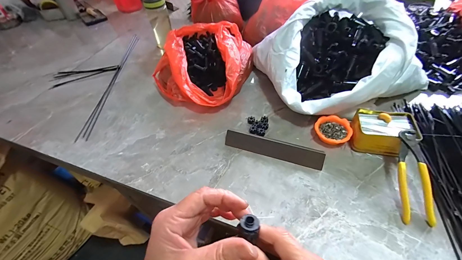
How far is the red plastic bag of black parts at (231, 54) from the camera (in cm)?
65.6
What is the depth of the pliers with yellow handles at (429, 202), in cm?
39.2
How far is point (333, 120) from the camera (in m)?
0.482
